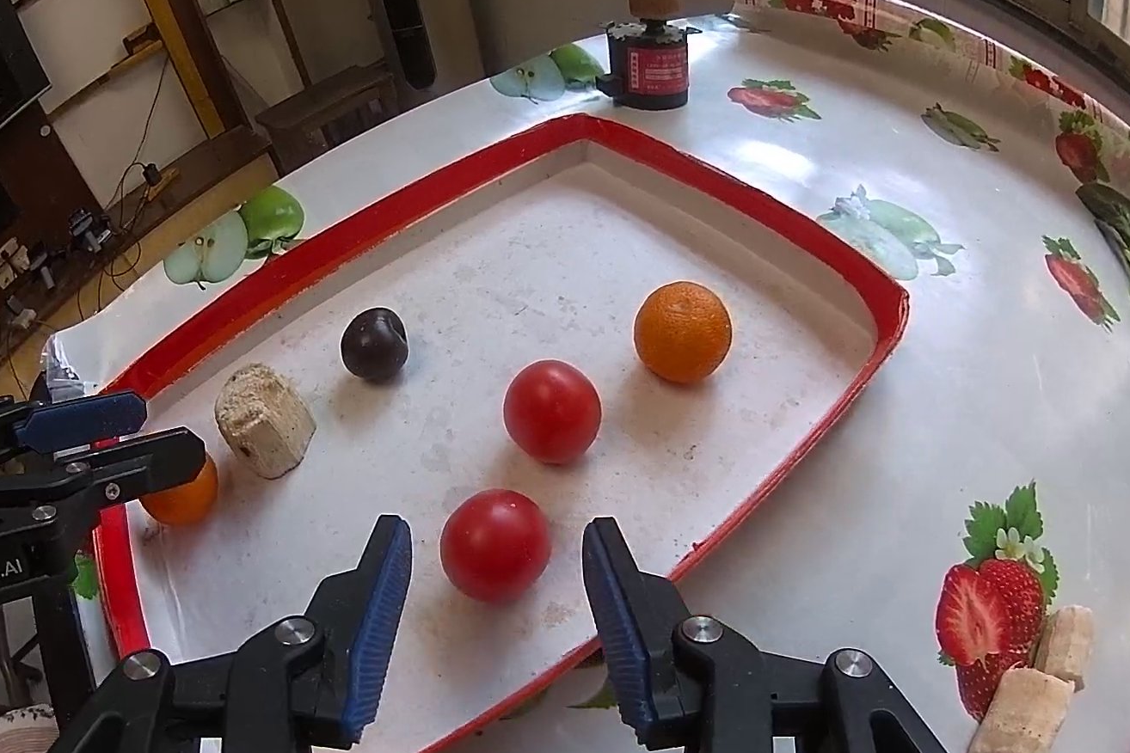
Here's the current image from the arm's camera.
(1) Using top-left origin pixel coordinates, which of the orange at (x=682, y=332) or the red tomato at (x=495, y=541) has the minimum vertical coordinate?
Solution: the orange
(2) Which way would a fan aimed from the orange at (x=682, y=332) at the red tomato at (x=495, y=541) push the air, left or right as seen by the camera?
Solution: left
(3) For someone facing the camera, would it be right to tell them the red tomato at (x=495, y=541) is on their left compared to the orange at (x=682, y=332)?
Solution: no
